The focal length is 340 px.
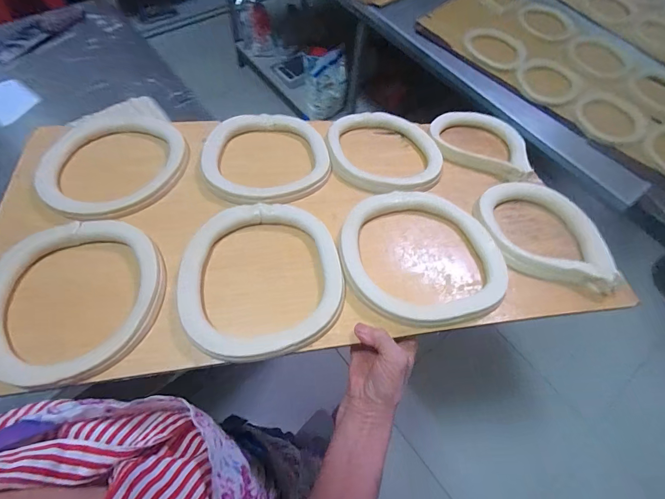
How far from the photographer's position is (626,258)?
5.802 ft

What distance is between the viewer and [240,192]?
18.80 inches

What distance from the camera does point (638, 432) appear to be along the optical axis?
1597 mm

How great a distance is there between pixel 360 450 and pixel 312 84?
5.593ft

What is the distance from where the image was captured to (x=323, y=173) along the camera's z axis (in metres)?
0.502

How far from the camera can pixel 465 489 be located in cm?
175.7

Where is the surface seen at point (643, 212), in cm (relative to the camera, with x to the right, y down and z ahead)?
(153.9, -18.4, 170.1)

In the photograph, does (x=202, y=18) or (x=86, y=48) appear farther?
(x=202, y=18)

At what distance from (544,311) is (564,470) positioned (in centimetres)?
187.1

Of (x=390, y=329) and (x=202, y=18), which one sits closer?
(x=390, y=329)

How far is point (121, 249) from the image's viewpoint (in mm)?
431

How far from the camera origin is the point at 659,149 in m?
0.884

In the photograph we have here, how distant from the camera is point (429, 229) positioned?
466 mm

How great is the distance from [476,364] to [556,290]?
1.656 m

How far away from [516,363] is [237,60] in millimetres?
2333

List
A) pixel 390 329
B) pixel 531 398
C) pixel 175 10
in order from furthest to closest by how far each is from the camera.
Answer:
pixel 175 10 > pixel 531 398 > pixel 390 329

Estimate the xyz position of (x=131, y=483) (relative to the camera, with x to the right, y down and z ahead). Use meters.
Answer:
(-0.130, 0.152, 0.222)

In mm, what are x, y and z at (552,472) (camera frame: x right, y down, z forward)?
(1083, 1101, 1694)

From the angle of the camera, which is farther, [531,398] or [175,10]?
[175,10]

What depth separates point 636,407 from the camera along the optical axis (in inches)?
62.46

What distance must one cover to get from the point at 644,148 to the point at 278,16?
82.69 inches

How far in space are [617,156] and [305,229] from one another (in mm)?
928

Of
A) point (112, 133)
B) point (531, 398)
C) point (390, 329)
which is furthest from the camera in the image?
point (531, 398)
